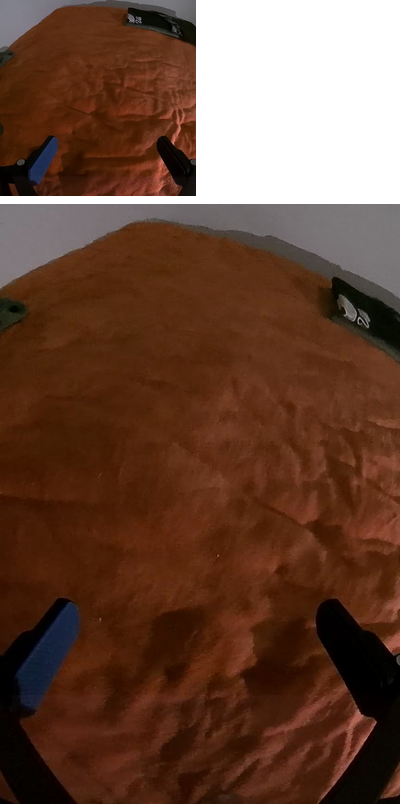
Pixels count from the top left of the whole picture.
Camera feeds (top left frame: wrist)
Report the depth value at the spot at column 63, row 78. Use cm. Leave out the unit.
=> 38.3
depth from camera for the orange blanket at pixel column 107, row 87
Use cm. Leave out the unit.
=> 34.6
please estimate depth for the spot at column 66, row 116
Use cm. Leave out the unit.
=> 30.2
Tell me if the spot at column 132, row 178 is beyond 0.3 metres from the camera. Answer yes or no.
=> no
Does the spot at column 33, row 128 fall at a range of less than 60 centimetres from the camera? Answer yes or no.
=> yes
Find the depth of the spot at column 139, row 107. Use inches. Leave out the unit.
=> 11.8
